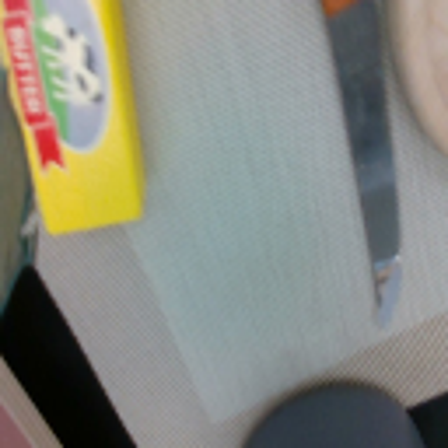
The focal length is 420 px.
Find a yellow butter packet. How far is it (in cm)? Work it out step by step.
Location: (71, 96)
Opposite edges: (23, 118), (130, 103)
Size in pixels = sqrt((130 - 23)^2 + (118 - 103)^2) = 108 px
Physical size ≈ 3.6 cm
Depth = focal length * physical size / size in pixels = 420 * 3.6 / 108 = 14.0 cm
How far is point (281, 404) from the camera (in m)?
0.211
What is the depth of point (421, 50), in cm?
13.7
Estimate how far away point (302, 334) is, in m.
0.196
